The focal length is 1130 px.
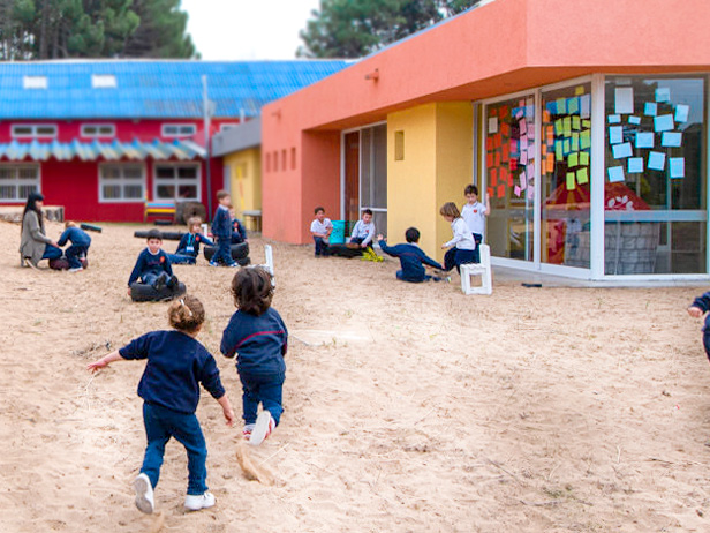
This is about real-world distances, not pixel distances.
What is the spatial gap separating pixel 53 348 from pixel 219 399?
341 centimetres

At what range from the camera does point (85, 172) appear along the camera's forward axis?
30276 mm

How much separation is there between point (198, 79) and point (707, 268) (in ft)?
75.4

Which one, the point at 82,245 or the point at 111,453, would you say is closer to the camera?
the point at 111,453

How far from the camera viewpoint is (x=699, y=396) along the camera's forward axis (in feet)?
24.2

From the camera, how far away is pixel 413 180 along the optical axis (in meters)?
14.6

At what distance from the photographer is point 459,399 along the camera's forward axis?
284 inches

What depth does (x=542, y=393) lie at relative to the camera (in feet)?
24.0

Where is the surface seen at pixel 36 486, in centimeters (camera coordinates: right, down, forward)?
(-162, 112, 563)

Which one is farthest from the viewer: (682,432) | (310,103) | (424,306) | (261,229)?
(261,229)

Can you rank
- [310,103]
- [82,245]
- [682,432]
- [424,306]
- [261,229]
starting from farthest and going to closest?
1. [261,229]
2. [310,103]
3. [82,245]
4. [424,306]
5. [682,432]

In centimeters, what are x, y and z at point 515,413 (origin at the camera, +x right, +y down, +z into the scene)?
(97, 89, 694)

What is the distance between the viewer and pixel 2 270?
1202 centimetres

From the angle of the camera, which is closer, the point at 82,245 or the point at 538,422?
the point at 538,422

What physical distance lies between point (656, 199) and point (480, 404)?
5.00m

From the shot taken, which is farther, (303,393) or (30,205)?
(30,205)

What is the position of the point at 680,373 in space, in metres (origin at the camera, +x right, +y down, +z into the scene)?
(2.20, 0.73, 7.88)

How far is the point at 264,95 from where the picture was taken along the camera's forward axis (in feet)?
104

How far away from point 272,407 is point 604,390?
2.60 m

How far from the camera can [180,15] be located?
90.9ft

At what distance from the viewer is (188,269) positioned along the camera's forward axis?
1251 cm

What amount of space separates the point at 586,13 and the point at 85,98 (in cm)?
2221

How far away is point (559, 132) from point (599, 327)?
3.33m
